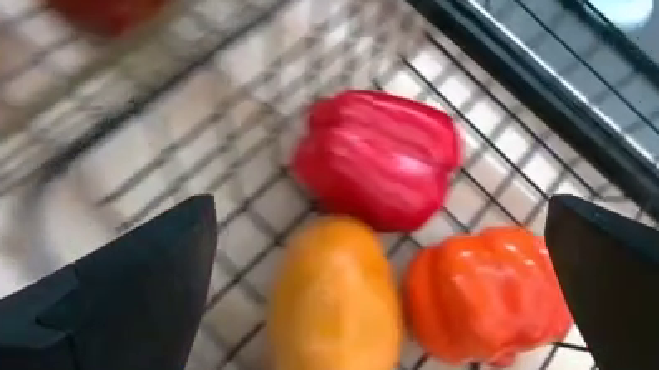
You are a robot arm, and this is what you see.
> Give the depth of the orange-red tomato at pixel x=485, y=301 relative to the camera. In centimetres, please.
23 cm
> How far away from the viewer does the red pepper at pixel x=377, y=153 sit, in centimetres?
26 cm
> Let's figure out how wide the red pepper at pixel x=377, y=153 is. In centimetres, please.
7 cm
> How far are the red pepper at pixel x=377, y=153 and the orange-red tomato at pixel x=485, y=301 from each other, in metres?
0.08 m
